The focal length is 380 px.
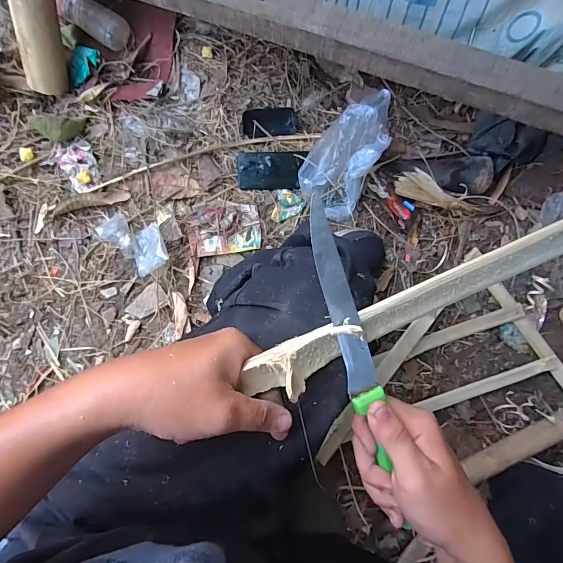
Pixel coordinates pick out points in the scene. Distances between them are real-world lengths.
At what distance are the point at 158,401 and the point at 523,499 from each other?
2.284 feet

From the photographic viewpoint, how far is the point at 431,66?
0.596m

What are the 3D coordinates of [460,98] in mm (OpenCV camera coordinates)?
(304, -311, 634)

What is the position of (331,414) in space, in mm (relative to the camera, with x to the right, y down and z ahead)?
(37, 98, 281)

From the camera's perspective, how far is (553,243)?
260 millimetres

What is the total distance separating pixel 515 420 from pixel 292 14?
0.848 metres

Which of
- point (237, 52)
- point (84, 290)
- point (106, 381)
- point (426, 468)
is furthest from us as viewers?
point (237, 52)

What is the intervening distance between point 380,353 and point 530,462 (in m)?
0.335

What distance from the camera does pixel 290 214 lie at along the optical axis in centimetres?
77.1

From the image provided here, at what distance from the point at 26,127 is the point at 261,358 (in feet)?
2.723

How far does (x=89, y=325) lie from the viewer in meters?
0.715

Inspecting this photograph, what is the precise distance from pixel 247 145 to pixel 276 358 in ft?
2.087

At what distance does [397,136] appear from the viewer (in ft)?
2.659

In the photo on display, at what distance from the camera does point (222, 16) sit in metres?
0.665

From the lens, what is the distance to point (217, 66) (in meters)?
0.795

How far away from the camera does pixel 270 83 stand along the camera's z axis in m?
0.799

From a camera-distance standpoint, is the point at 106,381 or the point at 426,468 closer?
the point at 106,381

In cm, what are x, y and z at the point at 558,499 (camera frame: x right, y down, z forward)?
(45.2, 35.6, 61.9)

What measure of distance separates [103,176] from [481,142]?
77.7 cm

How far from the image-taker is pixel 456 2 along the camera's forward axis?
0.650 metres

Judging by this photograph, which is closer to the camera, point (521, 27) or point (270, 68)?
point (521, 27)

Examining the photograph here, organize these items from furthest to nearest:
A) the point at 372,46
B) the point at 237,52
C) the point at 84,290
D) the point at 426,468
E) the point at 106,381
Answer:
1. the point at 237,52
2. the point at 84,290
3. the point at 372,46
4. the point at 426,468
5. the point at 106,381

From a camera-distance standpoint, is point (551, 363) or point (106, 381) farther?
point (551, 363)
